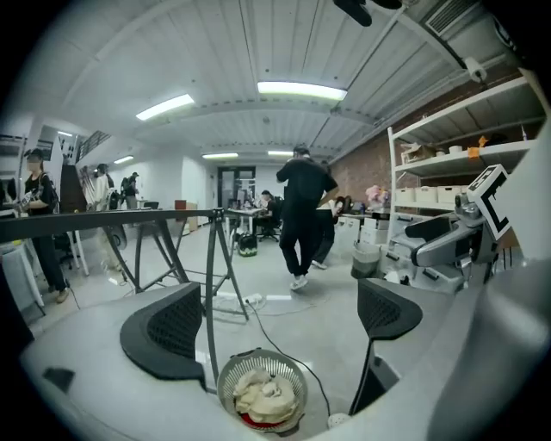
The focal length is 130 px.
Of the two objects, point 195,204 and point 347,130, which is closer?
point 347,130

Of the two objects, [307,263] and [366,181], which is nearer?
[307,263]

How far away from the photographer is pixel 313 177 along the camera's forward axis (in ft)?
3.872

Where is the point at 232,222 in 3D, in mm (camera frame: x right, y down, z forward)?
(-1401, 110, 3693)

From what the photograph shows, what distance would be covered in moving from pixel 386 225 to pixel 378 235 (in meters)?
0.224

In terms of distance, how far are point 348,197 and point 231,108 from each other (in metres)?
3.340

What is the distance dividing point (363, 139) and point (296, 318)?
354.0cm

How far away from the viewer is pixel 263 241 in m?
3.188

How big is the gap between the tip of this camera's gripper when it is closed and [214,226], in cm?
42.0

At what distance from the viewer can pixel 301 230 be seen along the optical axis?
1285 mm

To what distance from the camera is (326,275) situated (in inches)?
64.49

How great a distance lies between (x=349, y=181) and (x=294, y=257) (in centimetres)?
314.9

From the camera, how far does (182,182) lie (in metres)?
3.508

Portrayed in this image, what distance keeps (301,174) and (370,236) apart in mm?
1600

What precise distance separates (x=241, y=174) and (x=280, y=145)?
74.51 inches

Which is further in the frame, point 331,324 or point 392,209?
point 392,209

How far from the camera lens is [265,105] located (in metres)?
2.024

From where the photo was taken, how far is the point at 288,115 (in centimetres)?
250.1

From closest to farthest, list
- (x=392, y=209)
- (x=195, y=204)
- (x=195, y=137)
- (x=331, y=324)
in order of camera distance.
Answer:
(x=331, y=324) → (x=392, y=209) → (x=195, y=137) → (x=195, y=204)

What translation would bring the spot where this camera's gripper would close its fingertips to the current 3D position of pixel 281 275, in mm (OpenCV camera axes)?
(7, 693, 1540)

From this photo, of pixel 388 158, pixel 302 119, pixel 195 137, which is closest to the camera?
pixel 388 158

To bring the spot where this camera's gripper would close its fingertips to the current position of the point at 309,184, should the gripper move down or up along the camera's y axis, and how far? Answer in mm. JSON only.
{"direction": "up", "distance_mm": 372}

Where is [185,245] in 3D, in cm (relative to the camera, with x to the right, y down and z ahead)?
(-220.1, 60.6, 260.6)

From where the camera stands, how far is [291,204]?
124.3 cm

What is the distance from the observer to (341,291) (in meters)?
1.268

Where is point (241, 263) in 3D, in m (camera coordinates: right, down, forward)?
(-0.613, 0.705, 1.934)

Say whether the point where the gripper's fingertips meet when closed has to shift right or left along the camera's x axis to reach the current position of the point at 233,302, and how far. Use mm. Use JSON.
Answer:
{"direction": "left", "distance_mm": 455}
